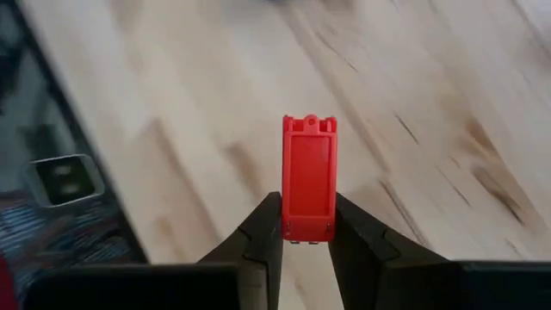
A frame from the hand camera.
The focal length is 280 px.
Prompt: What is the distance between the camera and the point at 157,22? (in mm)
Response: 210 millimeters

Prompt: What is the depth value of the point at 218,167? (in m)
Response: 0.204 meters

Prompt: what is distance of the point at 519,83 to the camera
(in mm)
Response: 118 millimeters

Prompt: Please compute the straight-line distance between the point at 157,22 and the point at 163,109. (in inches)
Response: 2.6 inches

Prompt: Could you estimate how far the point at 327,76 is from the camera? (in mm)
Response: 156 millimeters

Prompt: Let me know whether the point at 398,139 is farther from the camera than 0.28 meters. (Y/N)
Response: N

